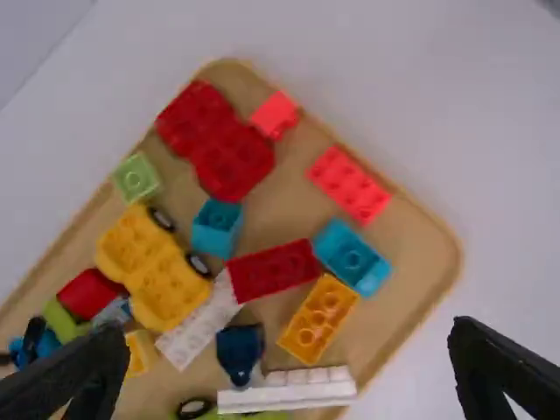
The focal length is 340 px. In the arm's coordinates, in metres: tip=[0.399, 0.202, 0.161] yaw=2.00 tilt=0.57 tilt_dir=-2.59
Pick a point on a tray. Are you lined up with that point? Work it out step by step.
Tray: pixel (420, 237)
Going straight down, the gripper lands at: (306, 284)
Error right in the picture: about 0.091 m
Error up in the picture: about 0.035 m
Picture right, in the arm's axes = (cos(yaw), sin(yaw)) = (cos(2.00), sin(2.00)) = (-0.416, 0.909)
Picture up, in the arm's axes = (-sin(yaw), cos(yaw)) = (-0.909, -0.416)
Move = error right * picture right + error up * picture up = 0.091 * (-0.416, 0.909) + 0.035 * (-0.909, -0.416) = (-0.070, 0.068) m
New position = tip + move = (0.399, 0.202) + (-0.070, 0.068) = (0.329, 0.270) m
Length of the move = sqrt((-0.070)^2 + 0.068^2) = 0.098 m
Lined up (within 0.02 m)? 0.098 >= 0.02, so no
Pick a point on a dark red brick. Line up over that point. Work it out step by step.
Dark red brick: pixel (273, 272)
Going straight down, the gripper lands at: (306, 284)
Error right in the picture: about -0.024 m
Error up in the picture: about 0.009 m
Picture right, in the arm's axes = (cos(yaw), sin(yaw)) = (cos(2.00), sin(2.00)) = (-0.416, 0.909)
Picture up, in the arm's axes = (-sin(yaw), cos(yaw)) = (-0.909, -0.416)
Move = error right * picture right + error up * picture up = -0.024 * (-0.416, 0.909) + 0.009 * (-0.909, -0.416) = (0.002, -0.026) m
New position = tip + move = (0.399, 0.202) + (0.002, -0.026) = (0.401, 0.176) m
Length of the move = sqrt(0.002^2 + (-0.026)^2) = 0.026 m
Already lined up (within 0.02 m)? 0.026 >= 0.02, so no
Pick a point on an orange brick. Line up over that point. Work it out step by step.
Orange brick: pixel (319, 318)
Going straight down, the gripper lands at: (306, 284)
Error right in the picture: about 0.009 m
Error up in the picture: about -0.025 m
Picture right, in the arm's axes = (cos(yaw), sin(yaw)) = (cos(2.00), sin(2.00)) = (-0.416, 0.909)
Picture up, in the arm's axes = (-sin(yaw), cos(yaw)) = (-0.909, -0.416)
Move = error right * picture right + error up * picture up = 0.009 * (-0.416, 0.909) + (-0.025) * (-0.909, -0.416) = (0.019, 0.019) m
New position = tip + move = (0.399, 0.202) + (0.019, 0.019) = (0.418, 0.221) m
Length of the move = sqrt(0.019^2 + 0.019^2) = 0.027 m
Already lined up (within 0.02 m)? 0.027 >= 0.02, so no
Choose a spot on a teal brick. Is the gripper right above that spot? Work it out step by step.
Teal brick: pixel (352, 255)
Going straight down, the gripper lands at: (306, 284)
Error right in the picture: about 0.034 m
Error up in the picture: about 0.021 m
Picture right, in the arm's axes = (cos(yaw), sin(yaw)) = (cos(2.00), sin(2.00)) = (-0.416, 0.909)
Picture up, in the arm's axes = (-sin(yaw), cos(yaw)) = (-0.909, -0.416)
Move = error right * picture right + error up * picture up = 0.034 * (-0.416, 0.909) + 0.021 * (-0.909, -0.416) = (-0.033, 0.022) m
New position = tip + move = (0.399, 0.202) + (-0.033, 0.022) = (0.366, 0.224) m
Length of the move = sqrt((-0.033)^2 + 0.022^2) = 0.040 m
Lined up (within 0.02 m)? 0.040 >= 0.02, so no
